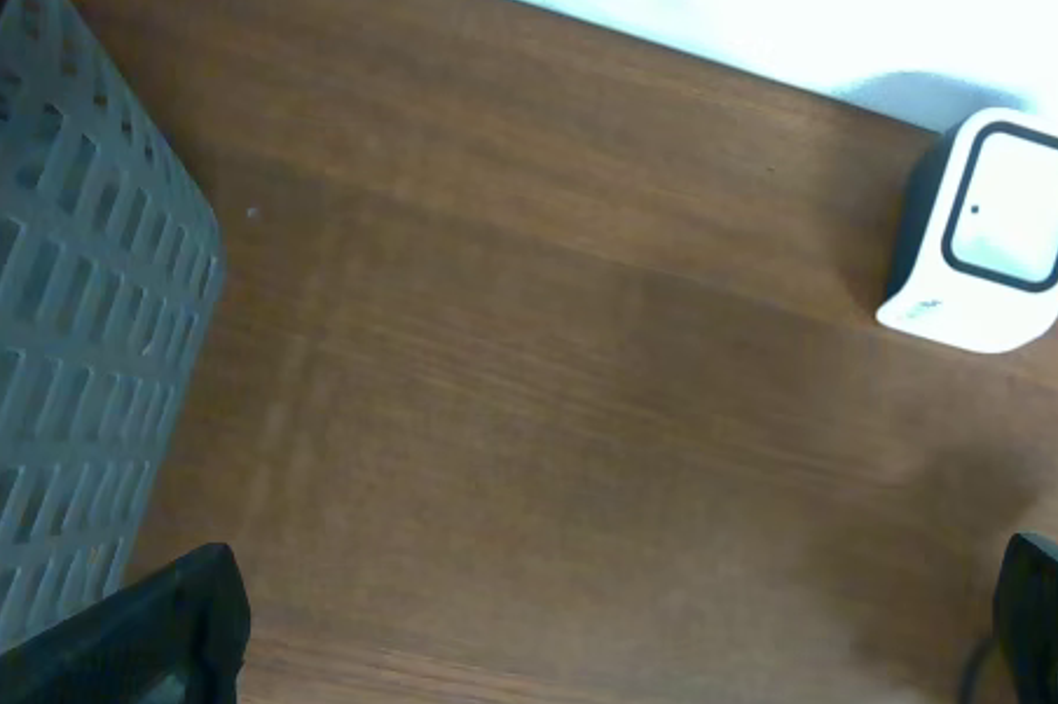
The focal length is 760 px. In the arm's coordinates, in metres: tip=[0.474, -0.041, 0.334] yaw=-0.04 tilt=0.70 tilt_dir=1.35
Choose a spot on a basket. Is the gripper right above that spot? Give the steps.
Basket: pixel (50, 251)
Where the gripper would land: (535, 511)
Offset right in the image: about -0.169 m
Offset up in the image: about 0.087 m
Image right, in the arm's axes = (cos(yaw), sin(yaw)) = (cos(-0.04), sin(-0.04)) = (0.999, -0.040)
Image up, in the arm's axes = (-sin(yaw), cos(yaw)) = (0.040, 0.999)
Move = offset right * image right + offset up * image up = -0.169 * (0.999, -0.040) + 0.087 * (0.040, 0.999) = (-0.165, 0.094) m
New position = tip + move = (0.474, -0.041) + (-0.165, 0.094) = (0.309, 0.053) m
Length of the move = sqrt((-0.165)^2 + 0.094^2) = 0.190 m
Lined up (within 0.02 m)? 0.190 >= 0.02, so no
